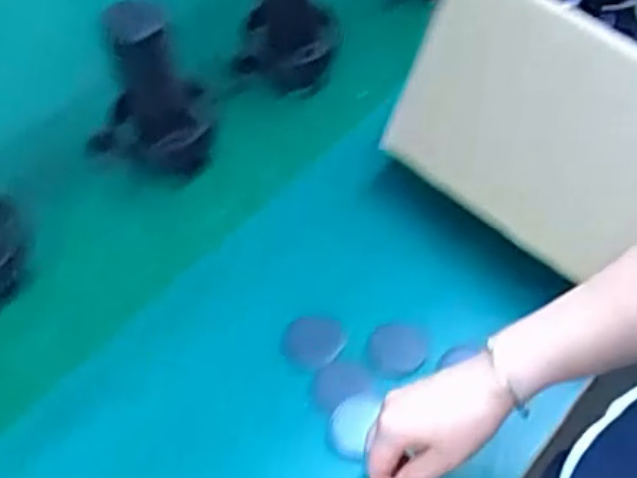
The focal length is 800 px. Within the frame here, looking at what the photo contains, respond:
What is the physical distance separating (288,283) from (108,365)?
0.18 metres

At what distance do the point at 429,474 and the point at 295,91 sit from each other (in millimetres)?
478

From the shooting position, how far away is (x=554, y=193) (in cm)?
86.9

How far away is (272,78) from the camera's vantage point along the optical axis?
857 mm

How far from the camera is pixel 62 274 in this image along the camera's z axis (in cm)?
75.1

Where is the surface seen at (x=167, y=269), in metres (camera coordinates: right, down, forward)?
(-0.138, 0.032, 0.766)

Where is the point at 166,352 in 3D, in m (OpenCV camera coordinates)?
(-0.144, 0.111, 0.774)

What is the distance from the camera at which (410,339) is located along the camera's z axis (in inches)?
27.87

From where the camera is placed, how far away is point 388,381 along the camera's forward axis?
2.227ft

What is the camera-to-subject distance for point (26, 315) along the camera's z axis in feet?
2.44

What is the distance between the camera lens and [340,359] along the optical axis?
68.7 cm

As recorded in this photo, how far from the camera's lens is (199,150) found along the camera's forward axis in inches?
31.40

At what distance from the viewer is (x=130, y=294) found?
765mm

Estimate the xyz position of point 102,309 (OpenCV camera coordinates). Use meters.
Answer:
(-0.197, 0.069, 0.761)
